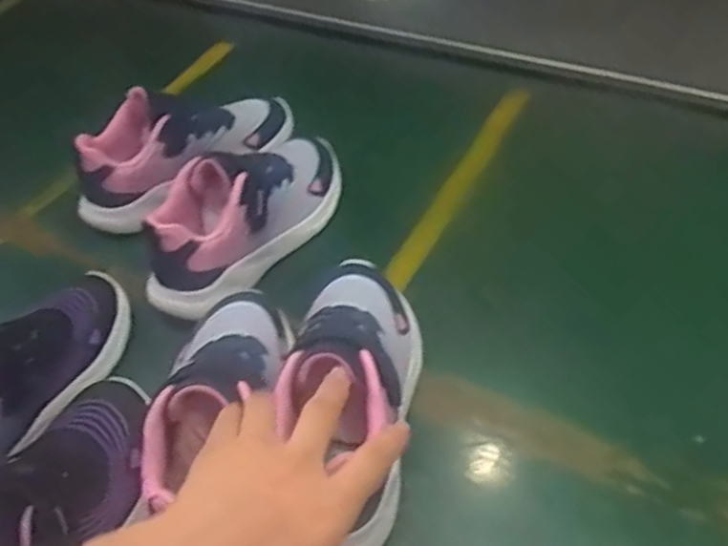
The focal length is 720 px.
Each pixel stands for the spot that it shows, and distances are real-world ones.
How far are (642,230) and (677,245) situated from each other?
0.124 feet

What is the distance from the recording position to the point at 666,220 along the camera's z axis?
0.716m

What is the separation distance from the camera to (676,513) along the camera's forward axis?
0.437 m

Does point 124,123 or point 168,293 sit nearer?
point 168,293

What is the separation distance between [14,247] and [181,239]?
8.32 inches

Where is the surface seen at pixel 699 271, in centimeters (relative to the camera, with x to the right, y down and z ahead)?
(33.7, -0.1, 72.7)

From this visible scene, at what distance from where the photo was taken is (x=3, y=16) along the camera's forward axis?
946 millimetres

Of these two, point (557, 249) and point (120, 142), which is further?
point (557, 249)

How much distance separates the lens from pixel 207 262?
21.61 inches

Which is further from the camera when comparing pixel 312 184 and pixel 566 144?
pixel 566 144

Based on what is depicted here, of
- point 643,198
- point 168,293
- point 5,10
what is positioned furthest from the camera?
point 5,10

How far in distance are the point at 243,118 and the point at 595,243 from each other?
0.368 m

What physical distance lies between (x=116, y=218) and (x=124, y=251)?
32 mm

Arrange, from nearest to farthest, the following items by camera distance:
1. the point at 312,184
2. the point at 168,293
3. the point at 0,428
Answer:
the point at 0,428 → the point at 168,293 → the point at 312,184

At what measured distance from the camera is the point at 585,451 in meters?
0.468

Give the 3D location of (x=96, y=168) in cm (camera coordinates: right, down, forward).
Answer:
(-22.6, -8.8, 61.3)

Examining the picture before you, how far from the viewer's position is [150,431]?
16.28 inches

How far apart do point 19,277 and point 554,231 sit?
19.72 inches

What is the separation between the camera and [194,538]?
28.5 cm

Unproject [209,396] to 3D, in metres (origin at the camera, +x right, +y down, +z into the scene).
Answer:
(-0.090, 0.072, 0.422)

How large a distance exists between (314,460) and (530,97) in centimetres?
52.5

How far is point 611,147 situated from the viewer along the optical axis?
0.729m

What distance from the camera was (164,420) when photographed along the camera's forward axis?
16.37 inches
